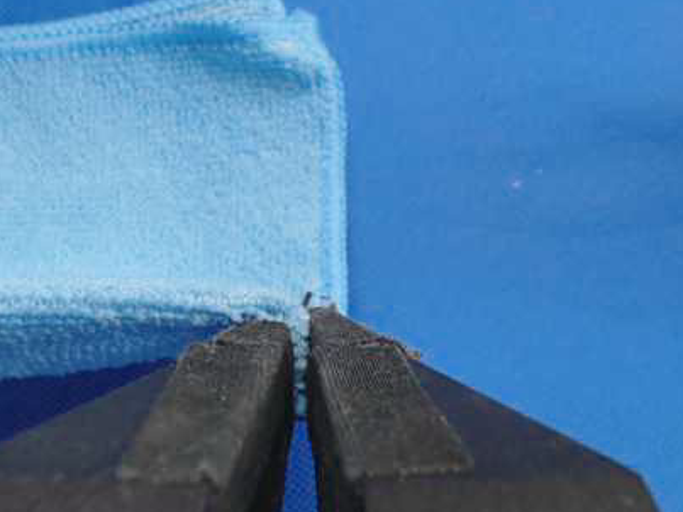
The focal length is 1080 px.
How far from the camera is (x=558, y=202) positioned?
0.225 metres

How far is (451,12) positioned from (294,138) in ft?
0.212

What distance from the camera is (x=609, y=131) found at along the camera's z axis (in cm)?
23.1

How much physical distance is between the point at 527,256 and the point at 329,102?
0.055 m

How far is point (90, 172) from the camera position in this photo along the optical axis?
0.189m

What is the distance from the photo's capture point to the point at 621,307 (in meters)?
0.216

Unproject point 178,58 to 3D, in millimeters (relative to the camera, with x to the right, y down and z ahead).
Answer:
(-30, -36, 196)

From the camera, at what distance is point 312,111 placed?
7.59 inches

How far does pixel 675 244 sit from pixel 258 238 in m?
0.092

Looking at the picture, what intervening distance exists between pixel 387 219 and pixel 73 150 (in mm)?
64

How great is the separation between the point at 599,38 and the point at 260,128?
0.285 feet

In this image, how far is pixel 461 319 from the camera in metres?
0.212

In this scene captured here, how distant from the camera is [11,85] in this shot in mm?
197

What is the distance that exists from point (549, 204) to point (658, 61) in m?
0.041

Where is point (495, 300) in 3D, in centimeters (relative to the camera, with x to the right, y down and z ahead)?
(3.0, 0.9, 21.5)

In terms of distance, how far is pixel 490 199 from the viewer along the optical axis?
0.736 ft

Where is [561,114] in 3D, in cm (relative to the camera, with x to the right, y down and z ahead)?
(4.6, -3.0, 23.1)

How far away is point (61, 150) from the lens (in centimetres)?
19.1
